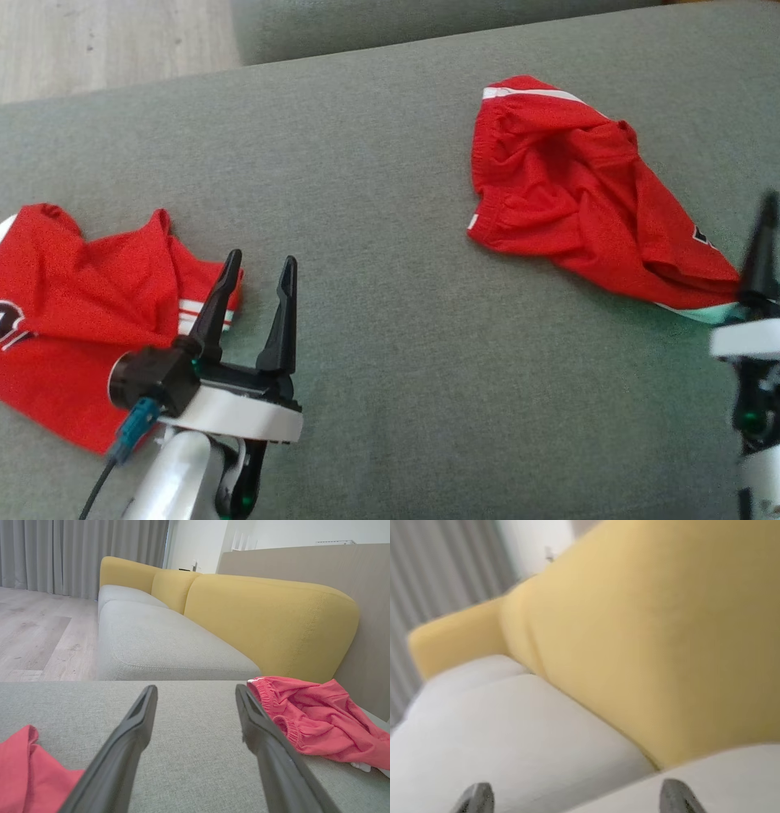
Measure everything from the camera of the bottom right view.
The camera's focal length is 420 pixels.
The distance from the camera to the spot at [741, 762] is 438 mm.
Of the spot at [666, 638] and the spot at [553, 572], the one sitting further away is the spot at [553, 572].
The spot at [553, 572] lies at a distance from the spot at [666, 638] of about 613 mm.
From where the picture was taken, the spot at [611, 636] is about 701 mm away.
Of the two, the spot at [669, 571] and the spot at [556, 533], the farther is the spot at [556, 533].
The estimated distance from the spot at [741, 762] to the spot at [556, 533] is 1757 mm.
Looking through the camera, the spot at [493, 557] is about 3512 mm away.
